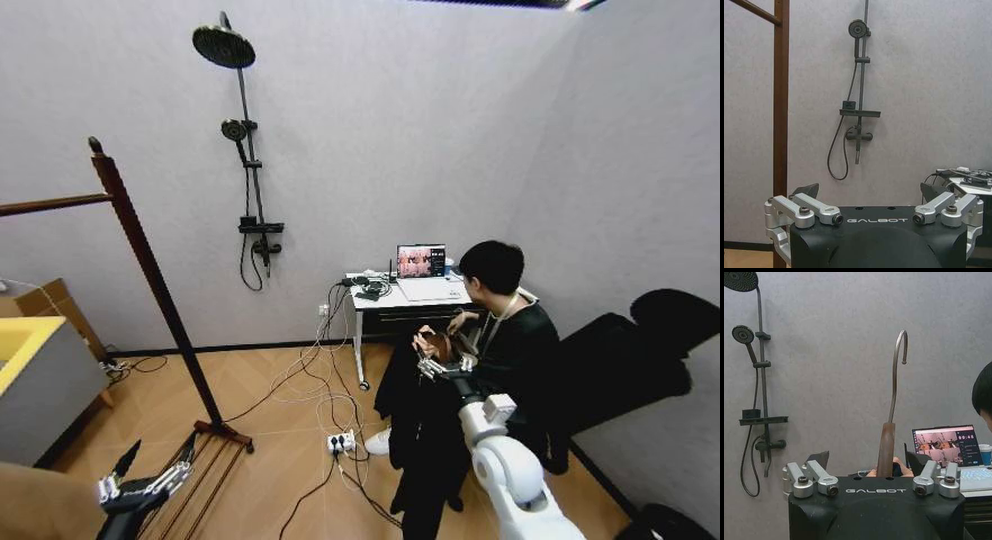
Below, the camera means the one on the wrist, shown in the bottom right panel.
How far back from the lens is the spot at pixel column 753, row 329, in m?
1.452m
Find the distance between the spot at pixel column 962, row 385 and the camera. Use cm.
138.1cm
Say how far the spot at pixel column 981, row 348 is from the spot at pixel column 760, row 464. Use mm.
1619mm
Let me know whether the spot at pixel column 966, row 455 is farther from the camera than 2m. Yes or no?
no
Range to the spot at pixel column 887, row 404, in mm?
1399mm
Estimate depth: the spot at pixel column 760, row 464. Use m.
1.422m
